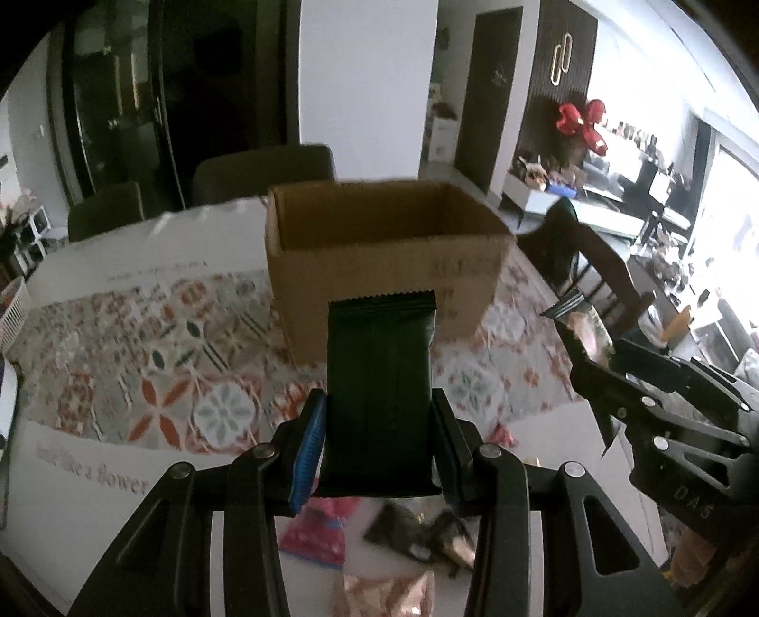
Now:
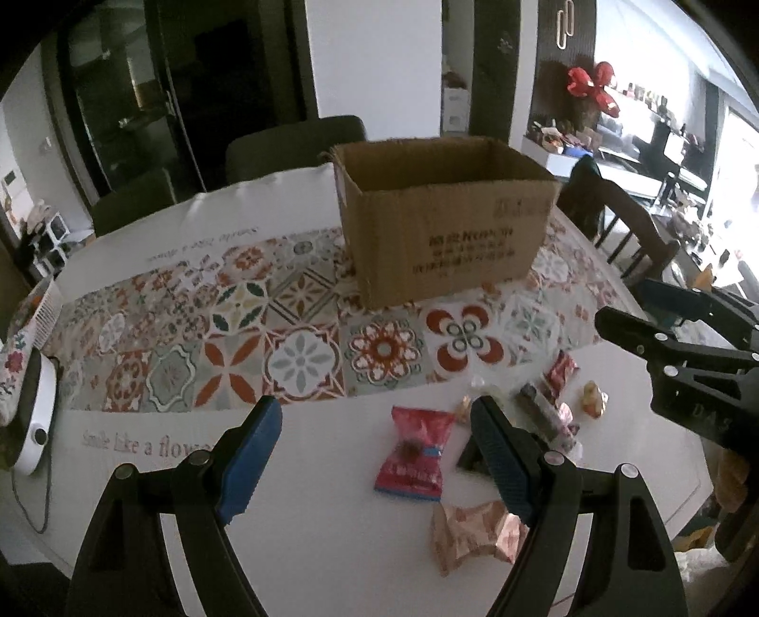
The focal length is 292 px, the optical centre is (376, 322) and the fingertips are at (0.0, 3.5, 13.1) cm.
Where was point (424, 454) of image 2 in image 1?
[326, 526]
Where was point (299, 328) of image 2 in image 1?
[226, 377]
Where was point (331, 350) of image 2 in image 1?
[252, 404]
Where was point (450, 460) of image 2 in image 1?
[356, 532]
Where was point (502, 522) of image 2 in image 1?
[400, 603]
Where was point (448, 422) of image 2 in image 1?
[355, 497]
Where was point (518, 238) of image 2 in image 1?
[459, 298]
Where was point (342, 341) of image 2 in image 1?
[264, 396]
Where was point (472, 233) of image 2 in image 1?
[405, 292]
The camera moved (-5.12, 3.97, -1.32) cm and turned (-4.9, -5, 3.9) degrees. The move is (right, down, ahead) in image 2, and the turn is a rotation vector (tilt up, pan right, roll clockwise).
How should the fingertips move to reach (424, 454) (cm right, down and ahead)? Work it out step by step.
Same point in image 1: (326, 526)
Lens distortion: too large to triangulate
Estimated depth ≈ 21.9 cm
Right of the camera ≈ 4.0 cm
Down from the camera ≈ 10.7 cm
Offset = (right, down, depth) − fingertips = (4.0, 10.7, 21.9) − (0.0, 3.5, 13.1) = (4.0, 7.2, 8.8) cm
Would the fingertips close on that exact spot? no
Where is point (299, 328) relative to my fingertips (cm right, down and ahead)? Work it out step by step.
Same point in image 1: (226, 377)
Lens distortion: too large to triangulate
Estimated depth ≈ 32.7 cm
Right of the camera ≈ -8.8 cm
Down from the camera ≈ 0.6 cm
Offset = (right, down, depth) − fingertips = (-8.8, 0.6, 32.7) − (0.0, 3.5, 13.1) = (-8.8, -2.9, 19.6) cm
Would the fingertips close on that exact spot? no
